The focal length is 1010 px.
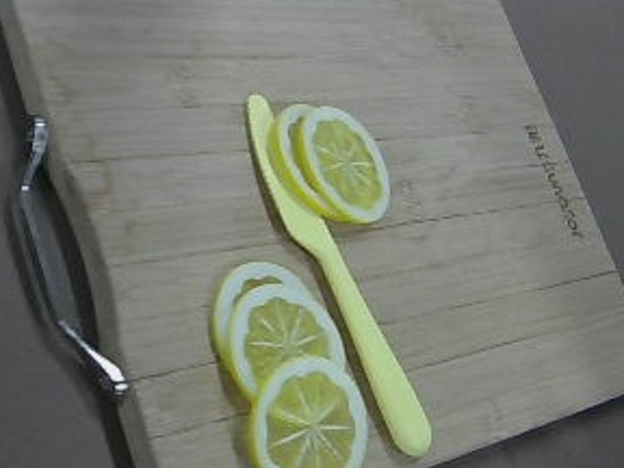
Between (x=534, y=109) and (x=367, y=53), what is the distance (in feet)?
0.410

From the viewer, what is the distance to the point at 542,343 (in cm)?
53.0

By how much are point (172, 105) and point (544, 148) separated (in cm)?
25.1

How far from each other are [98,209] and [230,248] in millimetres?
62

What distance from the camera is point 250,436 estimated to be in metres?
0.387

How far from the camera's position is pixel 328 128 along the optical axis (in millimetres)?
476

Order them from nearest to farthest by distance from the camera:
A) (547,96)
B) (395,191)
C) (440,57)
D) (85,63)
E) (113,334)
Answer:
(113,334), (85,63), (395,191), (440,57), (547,96)

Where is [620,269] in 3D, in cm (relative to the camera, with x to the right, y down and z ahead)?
(18.0, 2.1, 62.9)

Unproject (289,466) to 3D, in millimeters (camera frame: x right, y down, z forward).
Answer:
(-9, 90, 395)

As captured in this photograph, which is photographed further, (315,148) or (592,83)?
(592,83)

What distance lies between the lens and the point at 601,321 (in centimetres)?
56.8

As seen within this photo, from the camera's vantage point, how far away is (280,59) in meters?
0.488

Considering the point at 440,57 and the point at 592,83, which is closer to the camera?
the point at 440,57

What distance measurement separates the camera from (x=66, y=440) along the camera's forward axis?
14.35 inches

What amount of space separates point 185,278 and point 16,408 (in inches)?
3.42

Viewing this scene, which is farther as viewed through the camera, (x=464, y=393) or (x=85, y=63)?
(x=464, y=393)

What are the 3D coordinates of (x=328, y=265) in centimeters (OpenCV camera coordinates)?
(0.7, 1.4, 44.9)

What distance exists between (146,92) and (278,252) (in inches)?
3.55

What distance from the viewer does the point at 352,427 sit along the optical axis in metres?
0.419

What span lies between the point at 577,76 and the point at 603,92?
0.079 ft

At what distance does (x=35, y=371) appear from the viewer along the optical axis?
1.203 feet

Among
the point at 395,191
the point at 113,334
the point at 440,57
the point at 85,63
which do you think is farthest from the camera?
the point at 440,57

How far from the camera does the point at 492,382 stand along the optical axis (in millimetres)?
496
